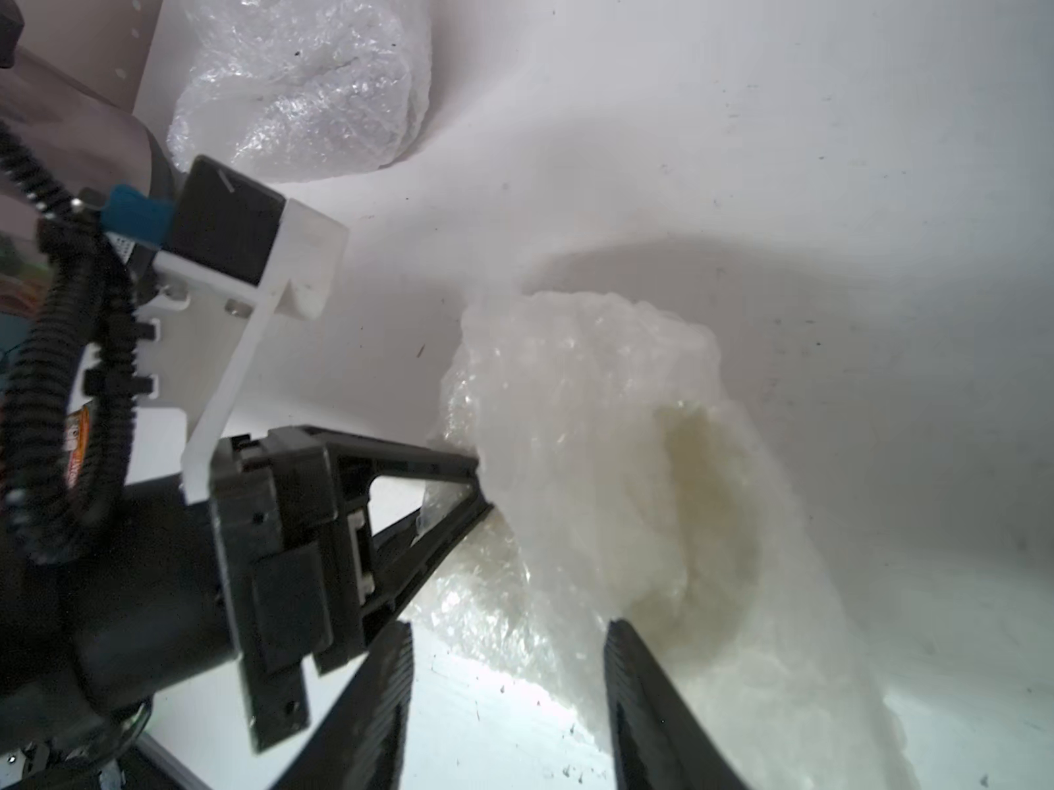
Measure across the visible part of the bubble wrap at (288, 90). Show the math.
Actual size ≈ 13.4 cm
Opposite edges: (183, 90), (428, 90)
Size in the image = 428 - 183 = 245 px
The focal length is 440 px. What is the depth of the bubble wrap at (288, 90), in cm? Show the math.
Depth = focal length * actual size / size in the image = 440 * 13.4 / 245 = 24.1 cm
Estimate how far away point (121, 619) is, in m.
0.110
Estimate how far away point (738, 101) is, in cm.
21.7
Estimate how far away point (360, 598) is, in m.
0.132
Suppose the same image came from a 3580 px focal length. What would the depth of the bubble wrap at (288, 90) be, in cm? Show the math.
Depth = focal length * actual size / size in the image = 3580 * 13.4 / 245 = 195.8 cm
